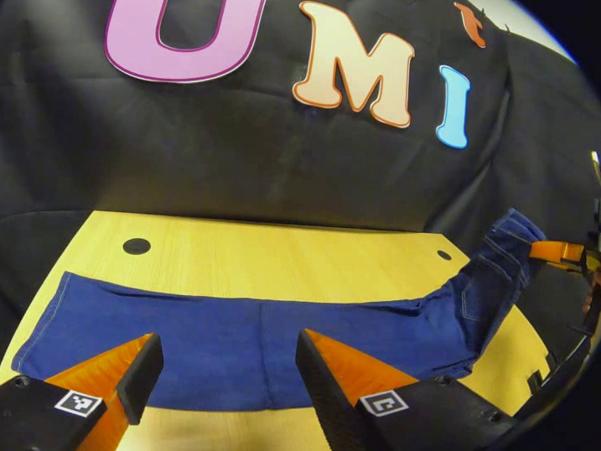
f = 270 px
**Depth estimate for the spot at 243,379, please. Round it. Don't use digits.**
Twenty-eight centimetres.

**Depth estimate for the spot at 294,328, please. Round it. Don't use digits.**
Thirty-eight centimetres.

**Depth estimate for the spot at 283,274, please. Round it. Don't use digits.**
Forty-nine centimetres.

